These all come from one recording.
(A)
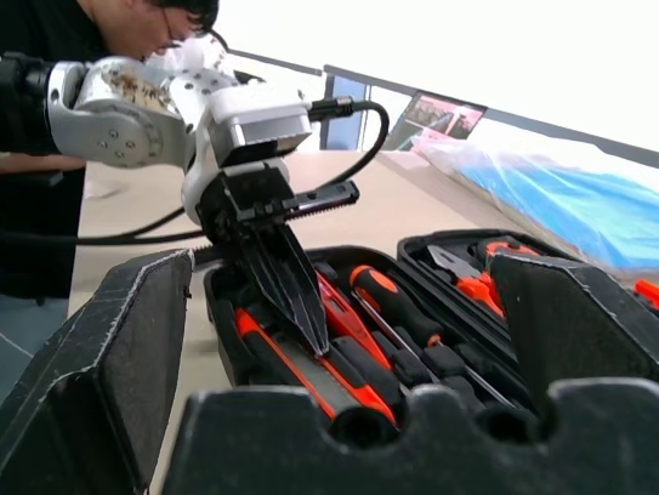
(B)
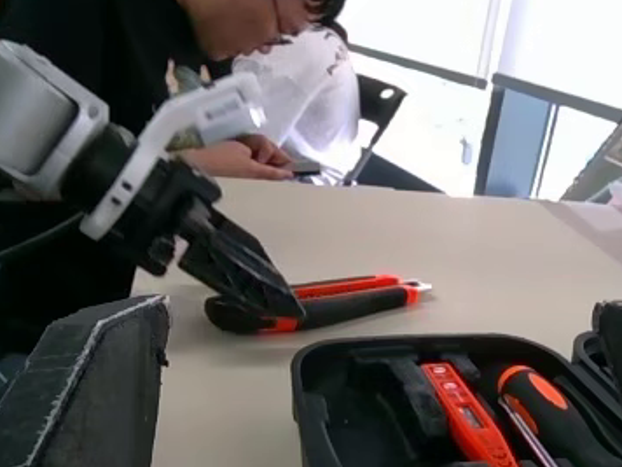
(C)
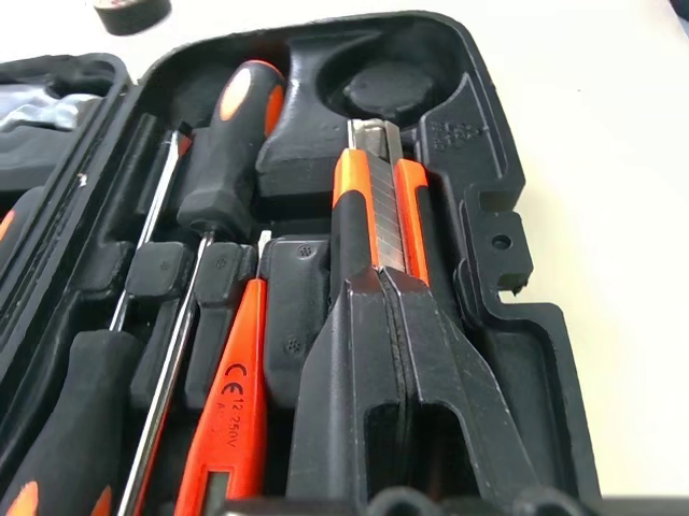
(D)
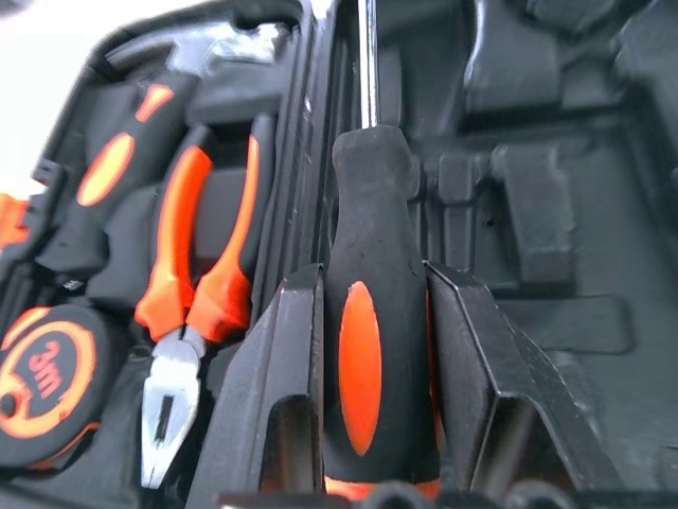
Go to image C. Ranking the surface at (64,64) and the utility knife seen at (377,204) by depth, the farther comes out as the surface at (64,64).
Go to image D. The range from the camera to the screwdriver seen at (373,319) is 7.8 cm.
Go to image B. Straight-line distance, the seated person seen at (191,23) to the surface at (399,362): 75.7 cm.
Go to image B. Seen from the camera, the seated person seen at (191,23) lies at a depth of 97.4 cm.
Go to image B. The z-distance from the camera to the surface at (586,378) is 32.4 cm.
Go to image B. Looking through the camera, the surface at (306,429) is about 26.5 cm away.
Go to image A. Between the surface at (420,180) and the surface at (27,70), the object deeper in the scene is the surface at (420,180).
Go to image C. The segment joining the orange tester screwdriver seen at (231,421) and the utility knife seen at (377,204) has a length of 6.8 cm.
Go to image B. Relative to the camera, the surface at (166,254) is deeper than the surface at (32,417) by 32.4 cm.
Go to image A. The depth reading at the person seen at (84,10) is 83.1 cm.
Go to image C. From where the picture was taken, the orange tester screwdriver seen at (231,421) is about 10.3 cm away.
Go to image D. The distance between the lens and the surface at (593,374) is 12.1 cm.
